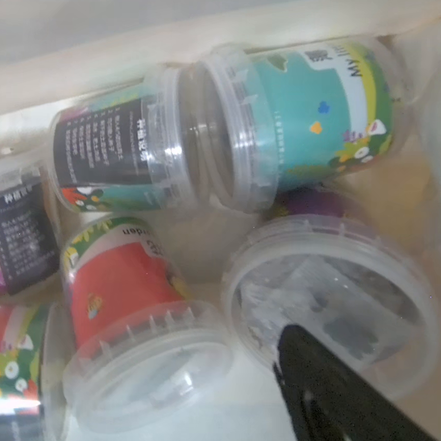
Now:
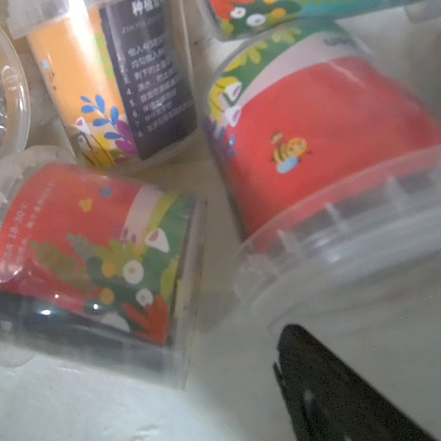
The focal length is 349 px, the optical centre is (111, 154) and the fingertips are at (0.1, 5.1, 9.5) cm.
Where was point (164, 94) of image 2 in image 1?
[29, 249]
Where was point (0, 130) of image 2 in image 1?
out of view
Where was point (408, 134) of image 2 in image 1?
[149, 295]
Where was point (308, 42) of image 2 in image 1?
[114, 231]
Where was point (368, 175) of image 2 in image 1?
[123, 322]
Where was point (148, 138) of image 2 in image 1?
[17, 279]
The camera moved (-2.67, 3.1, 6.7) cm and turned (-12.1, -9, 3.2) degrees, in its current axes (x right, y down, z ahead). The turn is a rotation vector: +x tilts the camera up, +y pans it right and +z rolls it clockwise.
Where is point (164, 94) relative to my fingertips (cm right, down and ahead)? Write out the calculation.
In image 1: (29, 249)
Lens distortion: small, but non-square pixels can throw off triangulation
Depth ≈ 12.3 cm
Right of the camera = (x − centre x) × depth / focal length = (164 − 111) × 12.3 / 349 = 1.9 cm
Down from the camera = (y − centre y) × depth / focal length = (94 − 154) × 12.3 / 349 = -2.1 cm
Offset = (right, down, depth) − fingertips = (1.9, -2.1, 12.3) − (0.1, 5.1, 9.5) = (1.8, -7.2, 2.8) cm
Between the fingers? no
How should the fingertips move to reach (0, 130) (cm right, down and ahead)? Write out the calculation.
In image 1: out of view, so can't triangulate
Depth ≈ 13.6 cm
Right of the camera = (x − centre x) × depth / focal length = (0 − 111) × 13.6 / 349 = -4.3 cm
Down from the camera = (y − centre y) × depth / focal length = (130 − 154) × 13.6 / 349 = -0.9 cm
Offset = (right, down, depth) − fingertips = (-4.3, -0.9, 13.6) − (0.1, 5.1, 9.5) = (-4.4, -6.0, 4.1) cm
Between the fingers? no
